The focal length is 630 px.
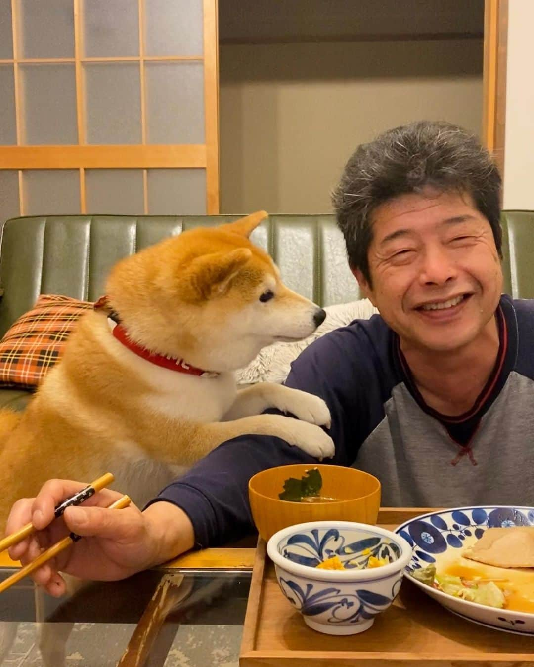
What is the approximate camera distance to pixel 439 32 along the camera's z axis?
168 inches

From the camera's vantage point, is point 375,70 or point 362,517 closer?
point 362,517

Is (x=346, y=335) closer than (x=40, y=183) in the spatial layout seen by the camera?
Yes

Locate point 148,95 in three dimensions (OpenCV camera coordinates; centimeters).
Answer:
(-60, -120, 320)

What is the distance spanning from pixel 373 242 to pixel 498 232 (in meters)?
0.22

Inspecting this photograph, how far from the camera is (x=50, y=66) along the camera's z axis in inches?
127

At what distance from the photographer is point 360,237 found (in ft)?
3.36

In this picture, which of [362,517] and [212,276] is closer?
[362,517]

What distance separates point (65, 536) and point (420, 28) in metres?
4.44

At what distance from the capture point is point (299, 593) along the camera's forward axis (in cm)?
50

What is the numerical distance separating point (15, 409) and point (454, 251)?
141 centimetres

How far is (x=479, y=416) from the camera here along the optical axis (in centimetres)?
105

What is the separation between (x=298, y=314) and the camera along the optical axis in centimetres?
131

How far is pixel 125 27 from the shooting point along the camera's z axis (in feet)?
10.3

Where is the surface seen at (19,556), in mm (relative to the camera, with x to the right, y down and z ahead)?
(-251, 226, 642)

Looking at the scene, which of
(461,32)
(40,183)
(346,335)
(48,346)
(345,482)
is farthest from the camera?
(461,32)

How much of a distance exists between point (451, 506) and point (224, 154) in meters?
3.79

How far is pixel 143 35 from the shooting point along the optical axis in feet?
10.3

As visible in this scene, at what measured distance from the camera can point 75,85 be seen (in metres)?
3.21

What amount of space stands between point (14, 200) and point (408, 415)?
284 cm

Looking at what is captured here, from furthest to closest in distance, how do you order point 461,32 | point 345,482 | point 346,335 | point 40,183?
point 461,32, point 40,183, point 346,335, point 345,482

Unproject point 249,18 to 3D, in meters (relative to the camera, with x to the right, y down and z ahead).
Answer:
(-0.12, -2.14, 4.30)

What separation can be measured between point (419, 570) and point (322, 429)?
0.53m
